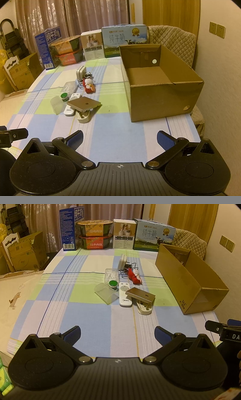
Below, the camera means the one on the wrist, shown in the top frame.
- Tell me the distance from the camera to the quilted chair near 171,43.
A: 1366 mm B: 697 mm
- B
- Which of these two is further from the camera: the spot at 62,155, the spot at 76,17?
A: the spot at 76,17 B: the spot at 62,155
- A
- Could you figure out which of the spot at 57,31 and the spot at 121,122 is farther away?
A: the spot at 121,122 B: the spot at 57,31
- B
